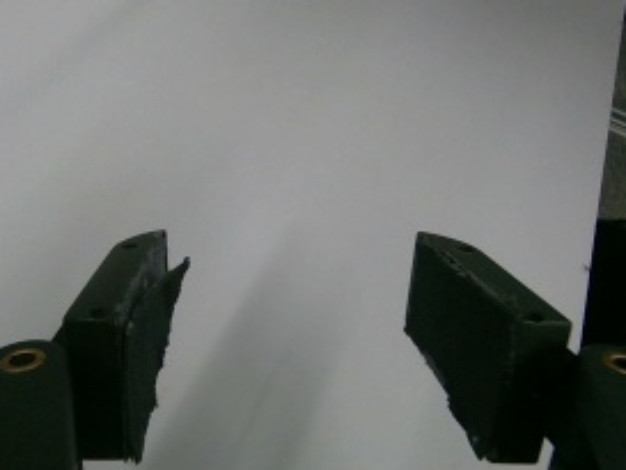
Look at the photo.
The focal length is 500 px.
Prompt: Is the spot at pixel (218, 365) in excess of 0.3 m from the lens? (Y/N)
Response: N.

Prompt: Which of these two is further from the camera: the spot at pixel (157, 134), the spot at pixel (37, 416)?
Response: The spot at pixel (157, 134).

Prompt: Would you say the spot at pixel (33, 280) or the spot at pixel (99, 30) is farther from the camera?
Response: The spot at pixel (99, 30).

Prompt: Give an estimate of the distance between the spot at pixel (88, 365) and the spot at pixel (37, 416). Measure in metres.
Response: 0.013 m.

